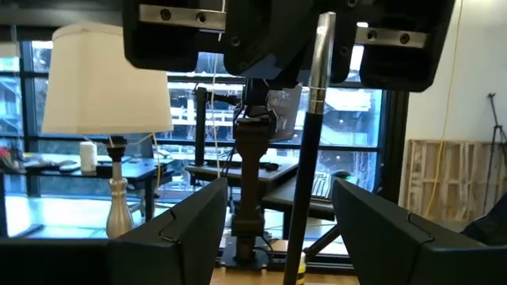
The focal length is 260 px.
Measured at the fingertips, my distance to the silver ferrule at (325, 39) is 6 cm.
